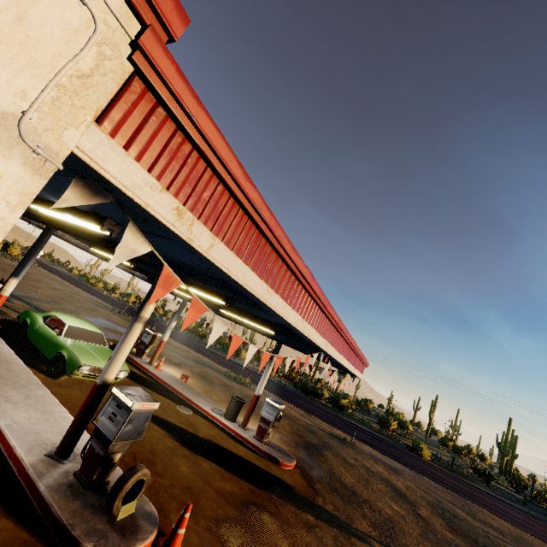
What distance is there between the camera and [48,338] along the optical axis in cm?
915

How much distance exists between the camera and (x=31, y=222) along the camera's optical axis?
1168 cm

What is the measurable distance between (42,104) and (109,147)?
1.04 feet

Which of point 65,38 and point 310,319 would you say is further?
point 310,319

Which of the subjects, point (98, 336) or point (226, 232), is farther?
point (98, 336)

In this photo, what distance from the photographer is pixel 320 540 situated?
657cm

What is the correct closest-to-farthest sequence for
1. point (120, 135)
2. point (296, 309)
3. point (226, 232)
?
point (120, 135)
point (226, 232)
point (296, 309)

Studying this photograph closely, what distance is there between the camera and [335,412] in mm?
28891

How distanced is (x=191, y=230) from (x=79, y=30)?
1.20 metres

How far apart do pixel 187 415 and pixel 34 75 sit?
37.3ft

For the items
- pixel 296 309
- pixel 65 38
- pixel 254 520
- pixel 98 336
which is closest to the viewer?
pixel 65 38

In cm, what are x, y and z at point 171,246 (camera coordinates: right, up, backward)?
(-160, 42, -427)

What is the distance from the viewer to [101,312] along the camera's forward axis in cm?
2577

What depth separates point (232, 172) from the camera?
2.24 metres

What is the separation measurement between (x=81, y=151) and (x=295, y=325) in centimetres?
356

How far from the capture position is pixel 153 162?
177 cm

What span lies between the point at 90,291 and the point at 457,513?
4604 cm

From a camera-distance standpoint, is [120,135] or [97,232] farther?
[97,232]

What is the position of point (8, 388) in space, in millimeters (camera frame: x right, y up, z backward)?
(-6204, -2696, -6414)

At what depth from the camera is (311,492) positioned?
885 centimetres

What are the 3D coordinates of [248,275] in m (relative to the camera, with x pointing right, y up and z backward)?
(-0.27, -0.02, -2.94)

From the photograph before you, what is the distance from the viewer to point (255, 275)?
3.06 m

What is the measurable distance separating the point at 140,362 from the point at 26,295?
11372mm
